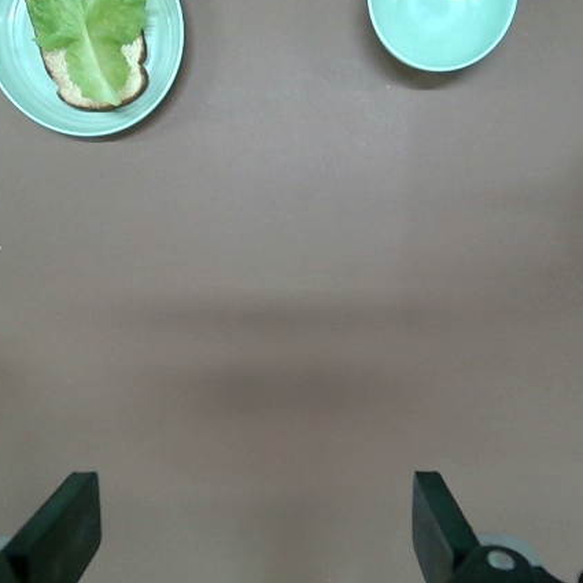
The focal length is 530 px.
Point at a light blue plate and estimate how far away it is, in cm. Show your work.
Pixel: (441, 3)
Endpoints: (369, 9), (515, 9)
Apparent size = 515 - 369 = 146 px
True size ≈ 13.0 cm
Distance from the camera = focal length × true size / apparent size = 530 × 13.0 / 146 = 47.2 cm
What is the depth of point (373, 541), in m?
0.621
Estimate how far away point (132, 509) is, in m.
0.622
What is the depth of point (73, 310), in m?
0.583
